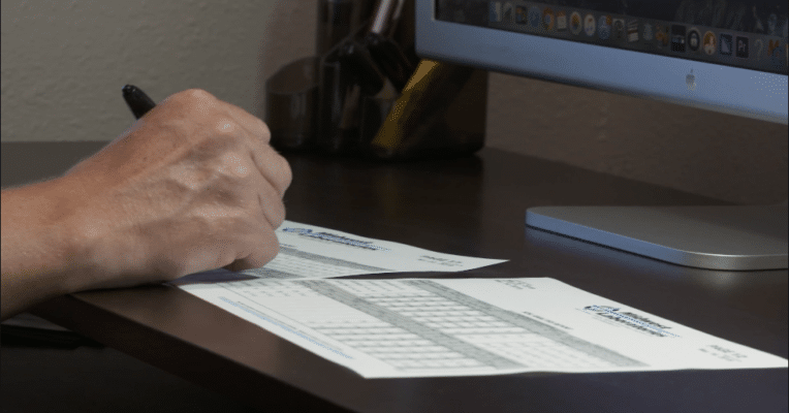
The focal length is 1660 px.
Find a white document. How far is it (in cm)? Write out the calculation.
Location: (470, 327)
Edge pixels: (181, 286), (784, 360)
Size in pixels = √((784 − 181)² + (360 − 286)²) = 608 px
Real size ≈ 28.0 cm
Distance from the camera = focal length × real size / size in pixels = 1660 × 28.0 / 608 = 76.4 cm
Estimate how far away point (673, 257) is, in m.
0.993
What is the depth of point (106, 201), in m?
0.816
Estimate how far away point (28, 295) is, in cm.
78.1
